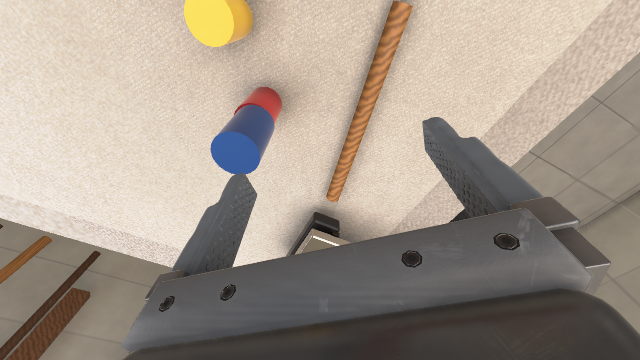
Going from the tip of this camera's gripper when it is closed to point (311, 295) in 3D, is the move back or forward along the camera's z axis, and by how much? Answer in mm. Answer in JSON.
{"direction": "back", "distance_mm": 94}

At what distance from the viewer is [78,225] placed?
484 millimetres

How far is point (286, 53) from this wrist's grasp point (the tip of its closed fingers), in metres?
0.20

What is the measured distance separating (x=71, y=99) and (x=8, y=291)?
5.194 feet

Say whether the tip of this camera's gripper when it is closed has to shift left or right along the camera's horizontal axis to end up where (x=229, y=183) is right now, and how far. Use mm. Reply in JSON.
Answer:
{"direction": "left", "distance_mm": 62}

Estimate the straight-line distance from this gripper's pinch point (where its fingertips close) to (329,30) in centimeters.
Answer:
20.3

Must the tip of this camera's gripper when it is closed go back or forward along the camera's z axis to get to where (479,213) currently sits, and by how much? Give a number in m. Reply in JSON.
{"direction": "back", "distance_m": 0.062}

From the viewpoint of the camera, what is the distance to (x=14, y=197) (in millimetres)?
443

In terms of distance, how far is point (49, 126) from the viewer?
0.36 metres

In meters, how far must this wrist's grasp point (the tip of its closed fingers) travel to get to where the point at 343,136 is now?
0.21

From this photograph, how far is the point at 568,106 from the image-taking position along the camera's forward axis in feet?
1.06

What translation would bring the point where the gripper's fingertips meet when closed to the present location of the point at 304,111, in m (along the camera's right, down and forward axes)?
(-0.028, -0.081, 0.182)

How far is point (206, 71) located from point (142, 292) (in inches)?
64.29

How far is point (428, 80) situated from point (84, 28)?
0.41 m

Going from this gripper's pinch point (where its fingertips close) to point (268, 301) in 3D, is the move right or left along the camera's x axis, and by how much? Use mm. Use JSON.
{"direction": "left", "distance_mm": 20}

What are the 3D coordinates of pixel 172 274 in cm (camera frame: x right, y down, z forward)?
(-5.8, 3.7, 9.7)

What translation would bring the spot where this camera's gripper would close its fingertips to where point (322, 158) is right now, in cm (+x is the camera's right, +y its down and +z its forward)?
(-0.3, -2.1, 22.3)

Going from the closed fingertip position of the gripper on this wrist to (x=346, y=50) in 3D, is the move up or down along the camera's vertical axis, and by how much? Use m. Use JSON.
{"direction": "up", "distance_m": 0.141}

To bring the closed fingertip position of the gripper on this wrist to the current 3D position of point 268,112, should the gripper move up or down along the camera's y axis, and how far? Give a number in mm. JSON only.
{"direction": "up", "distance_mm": 62}

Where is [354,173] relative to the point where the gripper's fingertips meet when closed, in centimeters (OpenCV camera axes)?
(4.8, 0.1, 23.6)
